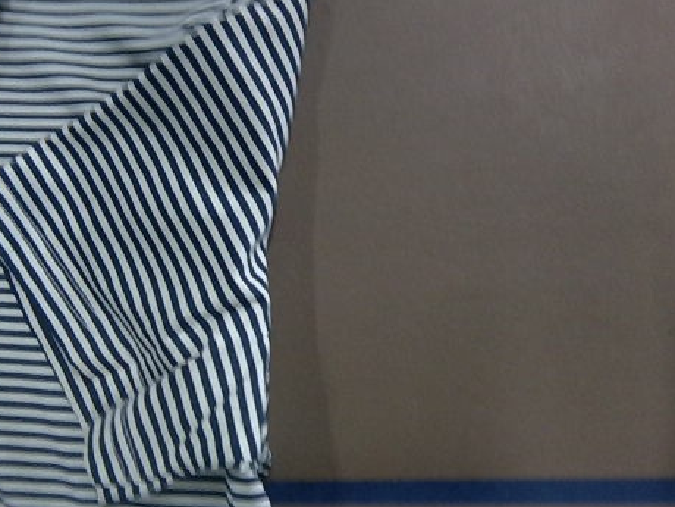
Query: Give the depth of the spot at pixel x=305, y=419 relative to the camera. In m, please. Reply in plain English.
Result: In camera coordinates, the spot at pixel x=305, y=419 has a depth of 0.271 m.
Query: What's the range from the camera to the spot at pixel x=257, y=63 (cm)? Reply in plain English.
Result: The spot at pixel x=257, y=63 lies at roughly 27.8 cm from the camera.
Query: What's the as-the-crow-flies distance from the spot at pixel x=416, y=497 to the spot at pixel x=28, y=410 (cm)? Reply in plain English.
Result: The estimated distance from the spot at pixel x=28, y=410 to the spot at pixel x=416, y=497 is 16.6 cm.
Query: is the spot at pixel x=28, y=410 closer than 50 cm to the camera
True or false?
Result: true
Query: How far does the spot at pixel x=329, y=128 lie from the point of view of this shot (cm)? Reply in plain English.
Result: The distance between the lens and the spot at pixel x=329, y=128 is 28.4 cm.
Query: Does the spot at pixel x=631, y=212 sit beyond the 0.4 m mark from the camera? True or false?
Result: false
